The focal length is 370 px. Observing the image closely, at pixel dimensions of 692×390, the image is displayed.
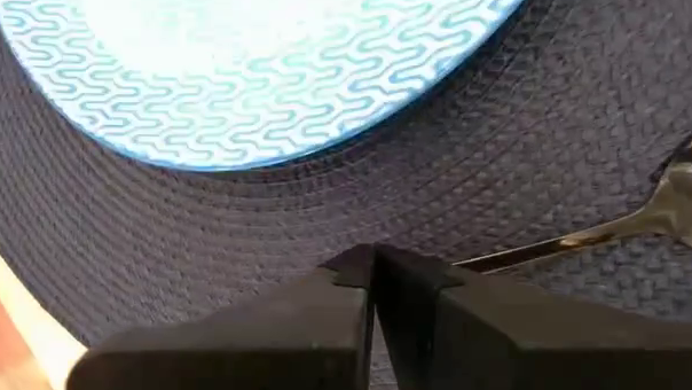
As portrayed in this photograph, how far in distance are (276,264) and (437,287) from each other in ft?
0.269

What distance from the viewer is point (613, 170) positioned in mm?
102

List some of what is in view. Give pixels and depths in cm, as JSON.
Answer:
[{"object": "spoon", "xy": [618, 231], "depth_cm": 10.3}]

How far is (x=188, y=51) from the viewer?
0.129m

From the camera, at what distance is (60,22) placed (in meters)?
0.139

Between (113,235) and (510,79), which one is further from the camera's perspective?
(113,235)

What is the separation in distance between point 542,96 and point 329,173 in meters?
0.068

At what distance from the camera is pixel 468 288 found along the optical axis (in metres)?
0.064

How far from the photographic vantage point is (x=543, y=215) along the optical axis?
108 millimetres

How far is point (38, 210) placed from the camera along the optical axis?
174 mm

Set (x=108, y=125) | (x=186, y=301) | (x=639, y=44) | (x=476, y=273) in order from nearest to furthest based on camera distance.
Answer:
1. (x=476, y=273)
2. (x=639, y=44)
3. (x=108, y=125)
4. (x=186, y=301)

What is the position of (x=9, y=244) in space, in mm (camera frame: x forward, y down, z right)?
(181, 24, -165)

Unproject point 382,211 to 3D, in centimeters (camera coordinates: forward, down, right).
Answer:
(12.2, 0.5, 1.2)

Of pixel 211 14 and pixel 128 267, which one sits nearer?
pixel 211 14

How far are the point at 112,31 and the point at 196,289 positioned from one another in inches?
4.03

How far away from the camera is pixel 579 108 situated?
0.339 ft

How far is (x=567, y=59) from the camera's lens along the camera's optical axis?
0.339 feet

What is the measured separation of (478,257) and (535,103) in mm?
48
